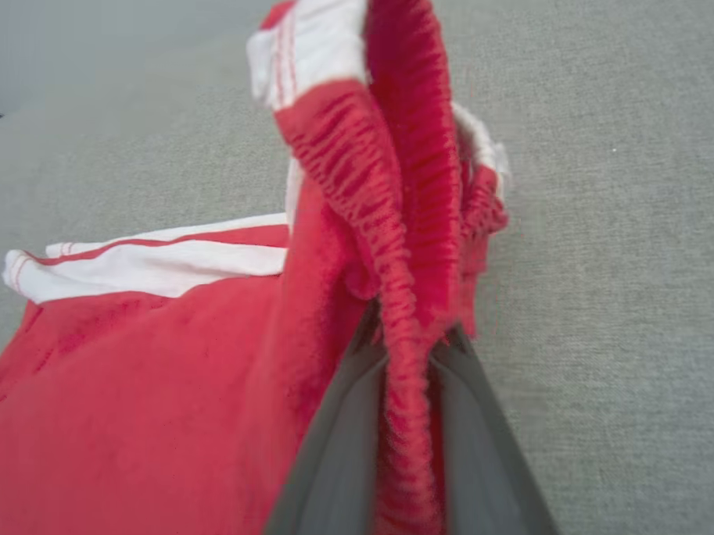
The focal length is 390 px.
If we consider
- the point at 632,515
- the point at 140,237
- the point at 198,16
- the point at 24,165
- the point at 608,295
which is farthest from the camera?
the point at 198,16

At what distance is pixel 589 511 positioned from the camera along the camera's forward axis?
11.1 centimetres

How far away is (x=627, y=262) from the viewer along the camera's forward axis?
0.134 metres

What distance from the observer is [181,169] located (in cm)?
25.7

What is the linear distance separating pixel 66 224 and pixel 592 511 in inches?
13.21

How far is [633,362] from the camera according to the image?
0.121 metres

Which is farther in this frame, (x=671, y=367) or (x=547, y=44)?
(x=547, y=44)

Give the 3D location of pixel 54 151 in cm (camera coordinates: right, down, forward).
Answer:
(-25.9, -10.0, 34.6)

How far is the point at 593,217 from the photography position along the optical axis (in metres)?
0.146

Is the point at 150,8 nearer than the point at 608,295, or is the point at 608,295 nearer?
the point at 608,295

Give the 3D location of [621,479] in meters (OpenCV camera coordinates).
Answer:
(0.082, 0.066, 0.111)

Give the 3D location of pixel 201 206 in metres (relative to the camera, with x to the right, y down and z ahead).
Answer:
(-0.090, -0.036, 0.231)

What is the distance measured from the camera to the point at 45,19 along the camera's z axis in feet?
2.304

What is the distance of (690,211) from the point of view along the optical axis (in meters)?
0.133

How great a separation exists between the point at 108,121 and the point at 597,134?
365 millimetres

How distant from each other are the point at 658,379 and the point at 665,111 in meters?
0.120

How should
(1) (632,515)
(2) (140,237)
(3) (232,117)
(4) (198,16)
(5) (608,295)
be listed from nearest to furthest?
(1) (632,515) → (5) (608,295) → (2) (140,237) → (3) (232,117) → (4) (198,16)

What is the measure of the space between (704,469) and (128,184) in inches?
12.94

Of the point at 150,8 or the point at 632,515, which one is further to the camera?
the point at 150,8

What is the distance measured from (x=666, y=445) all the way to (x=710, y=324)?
0.143 feet

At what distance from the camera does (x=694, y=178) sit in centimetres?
13.8

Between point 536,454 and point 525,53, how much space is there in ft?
0.651

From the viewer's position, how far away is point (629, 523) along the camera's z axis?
0.348 feet
